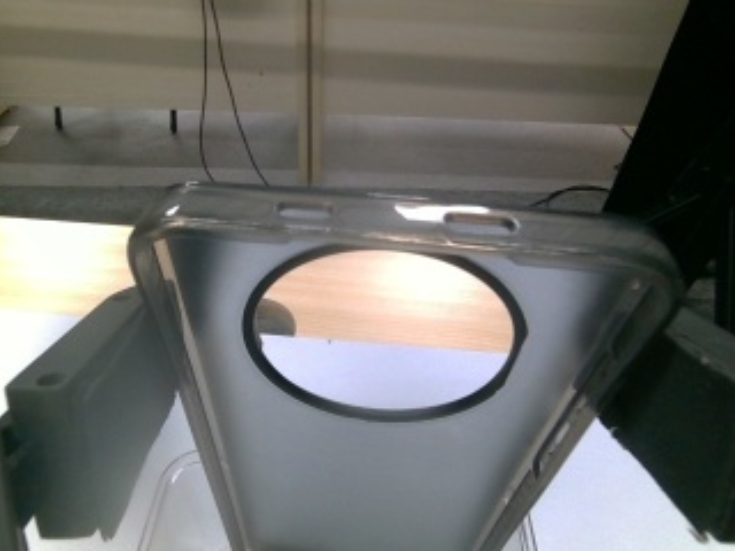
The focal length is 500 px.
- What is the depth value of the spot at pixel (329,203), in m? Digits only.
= 0.061
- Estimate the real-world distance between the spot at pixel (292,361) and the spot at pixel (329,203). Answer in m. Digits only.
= 0.201
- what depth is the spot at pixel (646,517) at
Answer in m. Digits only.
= 0.211
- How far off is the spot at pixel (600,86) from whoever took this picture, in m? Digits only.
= 1.329
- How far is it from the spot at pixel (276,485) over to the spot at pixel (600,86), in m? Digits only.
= 1.463
